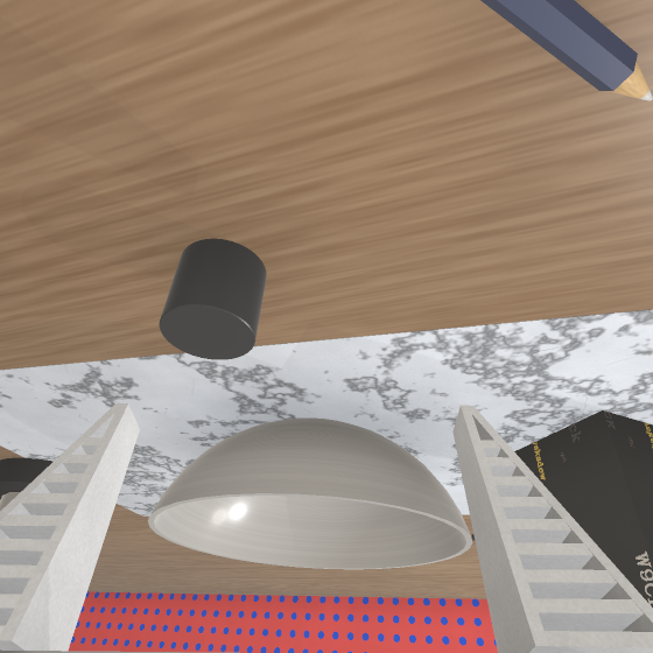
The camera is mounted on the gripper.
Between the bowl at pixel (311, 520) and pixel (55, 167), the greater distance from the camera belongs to the bowl at pixel (311, 520).
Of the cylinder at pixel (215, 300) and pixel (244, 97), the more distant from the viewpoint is the cylinder at pixel (215, 300).
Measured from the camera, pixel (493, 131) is 12 cm away.
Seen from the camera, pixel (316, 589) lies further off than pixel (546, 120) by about 72 cm.
